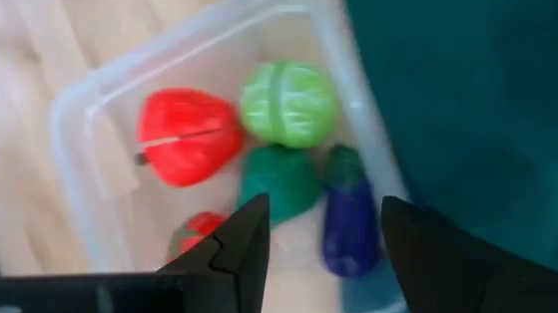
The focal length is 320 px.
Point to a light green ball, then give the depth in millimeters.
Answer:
[286,104], 165 millimeters

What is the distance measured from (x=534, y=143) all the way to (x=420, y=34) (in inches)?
3.26

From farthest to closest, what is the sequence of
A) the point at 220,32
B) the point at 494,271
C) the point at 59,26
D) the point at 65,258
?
the point at 65,258
the point at 59,26
the point at 220,32
the point at 494,271

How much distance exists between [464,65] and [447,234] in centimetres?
13.2

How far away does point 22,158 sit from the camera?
0.974 ft

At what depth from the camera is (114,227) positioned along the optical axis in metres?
0.270

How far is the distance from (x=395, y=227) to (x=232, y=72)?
6.40 inches

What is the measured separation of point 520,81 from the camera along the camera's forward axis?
0.162 metres

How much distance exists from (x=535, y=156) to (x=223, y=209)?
0.627ft

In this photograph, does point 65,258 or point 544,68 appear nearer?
point 544,68

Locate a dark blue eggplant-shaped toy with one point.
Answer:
(349, 225)

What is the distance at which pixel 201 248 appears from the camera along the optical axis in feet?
0.226

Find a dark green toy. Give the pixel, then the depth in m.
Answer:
[279, 175], 0.173 m

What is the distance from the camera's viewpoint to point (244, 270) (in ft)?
0.216

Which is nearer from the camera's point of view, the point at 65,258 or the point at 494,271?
the point at 494,271

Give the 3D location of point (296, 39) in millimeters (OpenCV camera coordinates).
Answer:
(12, -74, 205)

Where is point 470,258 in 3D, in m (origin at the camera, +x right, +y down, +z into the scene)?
(0.039, 0.021, 0.064)

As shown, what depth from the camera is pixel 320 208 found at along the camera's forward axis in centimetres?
20.9

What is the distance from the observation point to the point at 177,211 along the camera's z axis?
0.247 metres

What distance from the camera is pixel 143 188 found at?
25.6 centimetres

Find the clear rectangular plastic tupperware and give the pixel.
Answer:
[75,161]
